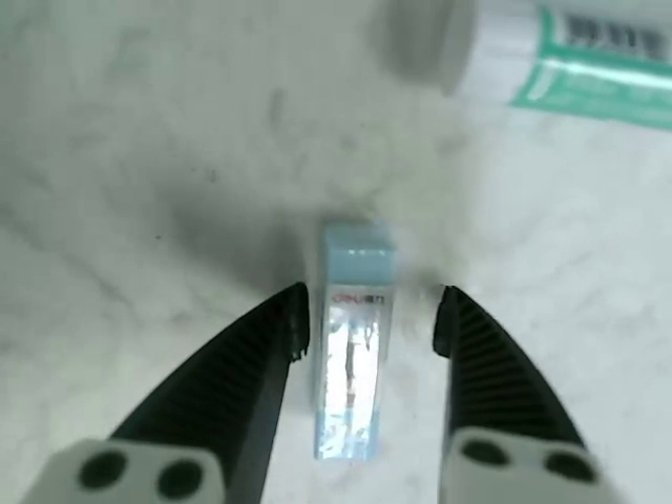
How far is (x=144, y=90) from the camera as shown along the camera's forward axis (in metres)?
0.108

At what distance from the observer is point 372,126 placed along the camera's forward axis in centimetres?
11.9

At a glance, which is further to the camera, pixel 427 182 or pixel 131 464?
pixel 427 182

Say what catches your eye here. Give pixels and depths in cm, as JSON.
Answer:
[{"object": "small light-blue box", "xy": [352, 337], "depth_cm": 12.3}, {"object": "green-and-white printed strip", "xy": [604, 51], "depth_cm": 10.4}]

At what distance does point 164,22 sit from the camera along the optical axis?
0.342 feet

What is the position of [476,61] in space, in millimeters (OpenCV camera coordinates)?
(28, -41, 103)

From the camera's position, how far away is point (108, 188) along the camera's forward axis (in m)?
0.113

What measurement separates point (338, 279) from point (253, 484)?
50 mm

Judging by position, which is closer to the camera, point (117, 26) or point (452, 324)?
point (117, 26)

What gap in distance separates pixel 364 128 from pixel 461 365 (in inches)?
2.54

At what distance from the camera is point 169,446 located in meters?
0.079

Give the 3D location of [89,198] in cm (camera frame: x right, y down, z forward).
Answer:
(-6.1, -1.3, 11.3)

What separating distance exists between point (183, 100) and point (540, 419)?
0.106m

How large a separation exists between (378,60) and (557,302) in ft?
0.285

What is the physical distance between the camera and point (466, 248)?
0.133 metres

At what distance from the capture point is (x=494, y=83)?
10.7cm

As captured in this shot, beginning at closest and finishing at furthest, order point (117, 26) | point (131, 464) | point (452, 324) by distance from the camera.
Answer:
1. point (131, 464)
2. point (117, 26)
3. point (452, 324)

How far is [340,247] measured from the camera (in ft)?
0.388
